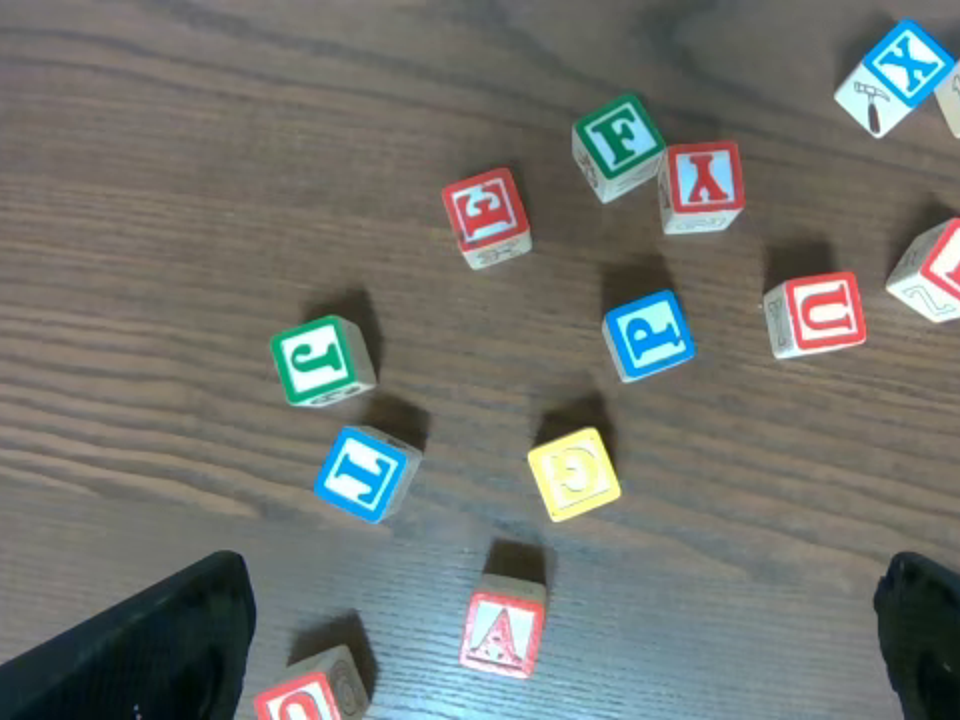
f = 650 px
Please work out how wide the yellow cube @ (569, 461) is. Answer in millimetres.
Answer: 30
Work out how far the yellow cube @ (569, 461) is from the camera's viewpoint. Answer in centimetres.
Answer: 26.2
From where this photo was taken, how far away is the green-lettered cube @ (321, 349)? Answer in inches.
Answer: 10.5
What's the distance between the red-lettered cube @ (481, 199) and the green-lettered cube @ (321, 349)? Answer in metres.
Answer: 0.091
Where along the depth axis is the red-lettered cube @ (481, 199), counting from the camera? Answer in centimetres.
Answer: 27.2
